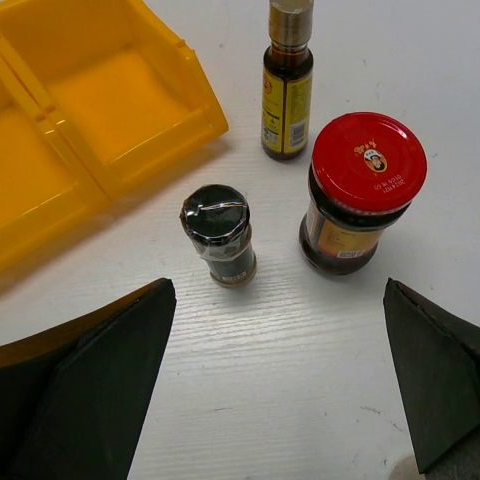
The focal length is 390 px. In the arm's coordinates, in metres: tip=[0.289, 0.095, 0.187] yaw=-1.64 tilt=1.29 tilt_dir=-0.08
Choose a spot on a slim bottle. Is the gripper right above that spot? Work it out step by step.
Slim bottle: pixel (287, 57)
Going straight down, the gripper lands at: (279, 352)
Error right in the picture ≈ 0.000 m
Error up in the picture ≈ 0.181 m
Picture right, in the arm's axes = (cos(yaw), sin(yaw)) = (cos(-1.64), sin(-1.64)) = (-0.069, -0.998)
Picture up, in the arm's axes = (-sin(yaw), cos(yaw)) = (0.998, -0.069)
Move = error right × picture right + error up × picture up = 0.000 × (-0.069, -0.998) + 0.181 × (0.998, -0.069) = (0.181, -0.012) m
Target = tip + move = (0.289, 0.095) + (0.181, -0.012) = (0.470, 0.083) m
Length of the move = √(0.181² + (-0.012)²) = 0.181 m
Lined up (within 0.02 m)? 0.181 ≥ 0.02, so no
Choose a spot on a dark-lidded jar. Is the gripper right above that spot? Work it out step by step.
Dark-lidded jar: pixel (216, 214)
Going straight down, the gripper lands at: (279, 352)
Error right in the picture ≈ -0.040 m
Error up in the picture ≈ 0.065 m
Picture right, in the arm's axes = (cos(yaw), sin(yaw)) = (cos(-1.64), sin(-1.64)) = (-0.069, -0.998)
Picture up, in the arm's axes = (-sin(yaw), cos(yaw)) = (0.998, -0.069)
Move = error right × picture right + error up × picture up = -0.040 × (-0.069, -0.998) + 0.065 × (0.998, -0.069) = (0.068, 0.035) m
Target = tip + move = (0.289, 0.095) + (0.068, 0.035) = (0.357, 0.130) m
Length of the move = √(0.068² + 0.035²) = 0.076 m
Lined up (within 0.02 m)? 0.076 ≥ 0.02, so no
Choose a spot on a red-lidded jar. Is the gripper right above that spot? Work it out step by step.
Red-lidded jar: pixel (369, 165)
Going straight down, the gripper lands at: (279, 352)
Error right in the picture ≈ 0.048 m
Error up in the picture ≈ 0.084 m
Picture right, in the arm's axes = (cos(yaw), sin(yaw)) = (cos(-1.64), sin(-1.64)) = (-0.069, -0.998)
Picture up, in the arm's axes = (-sin(yaw), cos(yaw)) = (0.998, -0.069)
Move = error right × picture right + error up × picture up = 0.048 × (-0.069, -0.998) + 0.084 × (0.998, -0.069) = (0.081, -0.054) m
Target = tip + move = (0.289, 0.095) + (0.081, -0.054) = (0.370, 0.041) m
Length of the move = √(0.081² + (-0.054)²) = 0.097 m
Lined up (within 0.02 m)? 0.097 ≥ 0.02, so no
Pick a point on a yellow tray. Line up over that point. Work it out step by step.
Yellow tray: pixel (93, 97)
Going straight down, the gripper lands at: (279, 352)
Error right in the picture ≈ -0.190 m
Error up in the picture ≈ 0.239 m
Picture right, in the arm's axes = (cos(yaw), sin(yaw)) = (cos(-1.64), sin(-1.64)) = (-0.069, -0.998)
Picture up, in the arm's axes = (-sin(yaw), cos(yaw)) = (0.998, -0.069)
Move = error right × picture right + error up × picture up = -0.190 × (-0.069, -0.998) + 0.239 × (0.998, -0.069) = (0.252, 0.173) m
Target = tip + move = (0.289, 0.095) + (0.252, 0.173) = (0.541, 0.268) m
Length of the move = √(0.252² + 0.173²) = 0.306 m
Lined up already (within 0.02 m)? 0.306 ≥ 0.02, so no
